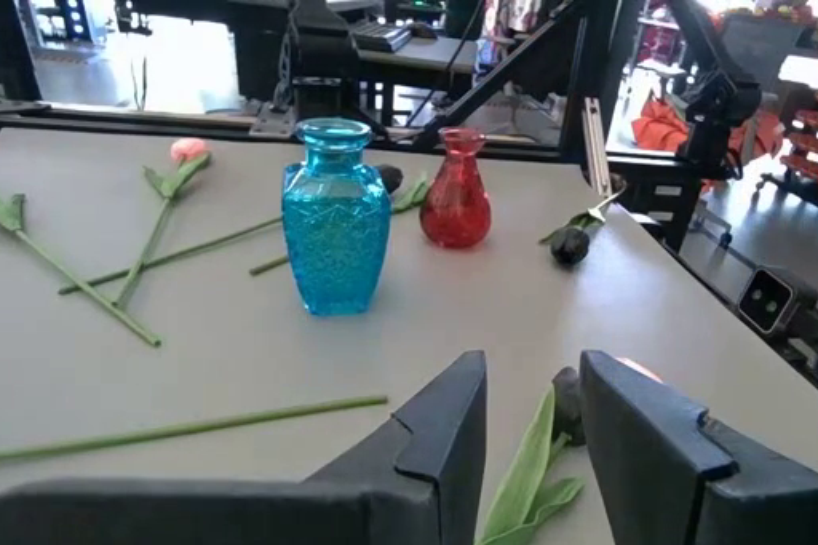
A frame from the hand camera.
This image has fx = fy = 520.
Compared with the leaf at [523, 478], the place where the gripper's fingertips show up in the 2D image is higher.
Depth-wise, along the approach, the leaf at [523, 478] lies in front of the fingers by 10.5 centimetres.
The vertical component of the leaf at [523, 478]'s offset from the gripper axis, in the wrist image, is 11.2 centimetres down.
